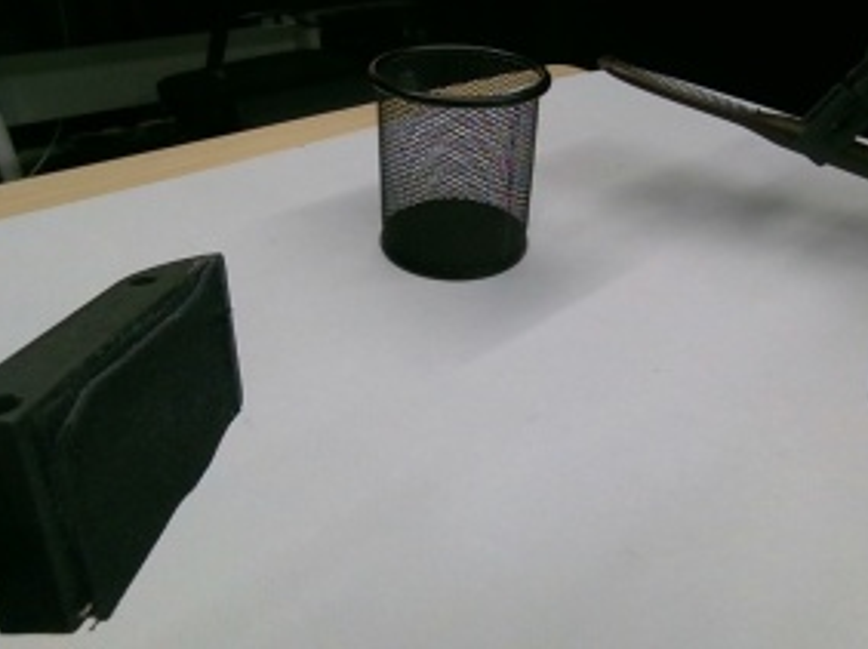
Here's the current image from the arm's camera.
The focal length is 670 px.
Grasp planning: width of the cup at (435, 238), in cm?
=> about 7.7cm
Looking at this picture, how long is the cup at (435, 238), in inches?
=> about 5.0in
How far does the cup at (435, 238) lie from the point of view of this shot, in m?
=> about 0.341m
